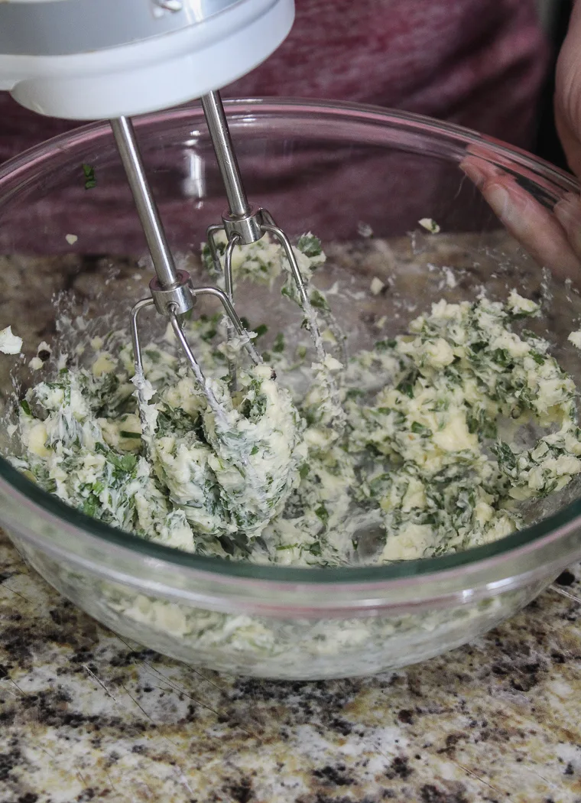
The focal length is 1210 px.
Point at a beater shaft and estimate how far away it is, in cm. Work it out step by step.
Position in the image: (144, 203)
Edges: (118, 117), (170, 286)
Span in the image = √((170 − 118)² + (286 − 117)²) = 177 px
Actual span ≈ 6.8 cm
Distance = focal length × actual span / span in the image = 1210 × 6.8 / 177 = 46.5 cm
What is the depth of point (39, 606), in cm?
57.6
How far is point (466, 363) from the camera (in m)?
0.633
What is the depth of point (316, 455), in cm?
63.9
